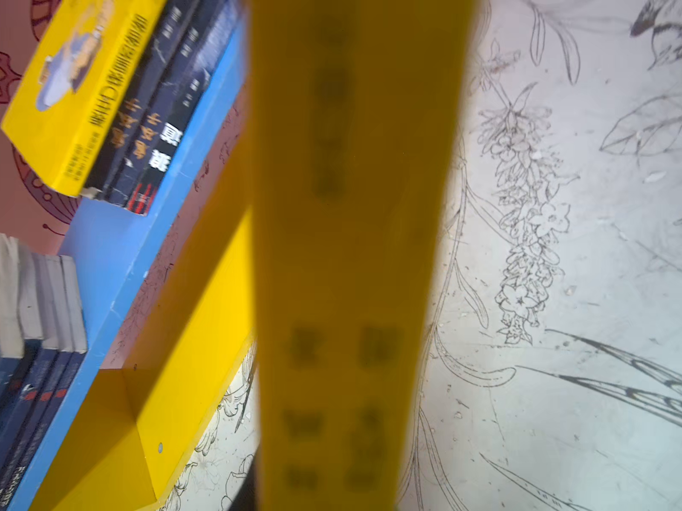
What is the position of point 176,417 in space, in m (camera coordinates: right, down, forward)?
(-0.191, 0.176, 0.317)

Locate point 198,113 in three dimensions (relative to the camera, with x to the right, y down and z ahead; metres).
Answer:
(-0.095, -0.089, 0.181)

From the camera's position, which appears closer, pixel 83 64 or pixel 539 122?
pixel 83 64

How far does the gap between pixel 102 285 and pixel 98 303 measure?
0.01 metres

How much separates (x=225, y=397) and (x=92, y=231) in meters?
0.20

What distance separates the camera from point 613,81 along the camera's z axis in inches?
7.64

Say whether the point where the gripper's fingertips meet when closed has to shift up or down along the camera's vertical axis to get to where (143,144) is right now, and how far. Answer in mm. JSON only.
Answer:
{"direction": "up", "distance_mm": 115}

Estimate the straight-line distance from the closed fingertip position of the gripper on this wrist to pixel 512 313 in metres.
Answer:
0.15

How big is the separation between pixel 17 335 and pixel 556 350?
31.6 centimetres

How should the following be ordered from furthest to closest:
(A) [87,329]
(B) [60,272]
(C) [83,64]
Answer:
1. (B) [60,272]
2. (A) [87,329]
3. (C) [83,64]

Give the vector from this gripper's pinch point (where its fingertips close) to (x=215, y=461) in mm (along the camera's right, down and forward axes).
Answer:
(-119, 148, 191)

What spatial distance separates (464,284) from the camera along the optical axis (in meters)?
0.21

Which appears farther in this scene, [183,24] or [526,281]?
[526,281]

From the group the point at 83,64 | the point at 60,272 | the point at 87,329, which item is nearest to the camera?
the point at 83,64

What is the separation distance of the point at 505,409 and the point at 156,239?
24.1cm

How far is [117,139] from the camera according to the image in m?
0.15

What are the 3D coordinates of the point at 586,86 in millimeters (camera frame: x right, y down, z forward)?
(156, -102, 201)

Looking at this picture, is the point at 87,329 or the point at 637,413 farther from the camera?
the point at 87,329

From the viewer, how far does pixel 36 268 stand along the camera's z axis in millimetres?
210

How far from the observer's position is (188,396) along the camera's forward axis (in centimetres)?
31.5

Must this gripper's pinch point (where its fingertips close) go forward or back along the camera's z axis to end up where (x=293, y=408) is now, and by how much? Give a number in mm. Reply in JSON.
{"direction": "back", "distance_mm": 40}

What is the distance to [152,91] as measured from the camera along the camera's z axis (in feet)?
0.52

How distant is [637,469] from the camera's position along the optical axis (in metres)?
0.15

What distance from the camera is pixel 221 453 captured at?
0.931 feet

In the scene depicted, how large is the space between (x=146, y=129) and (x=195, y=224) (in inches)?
10.06

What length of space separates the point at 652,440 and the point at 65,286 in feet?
1.25

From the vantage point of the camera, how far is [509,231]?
0.663ft
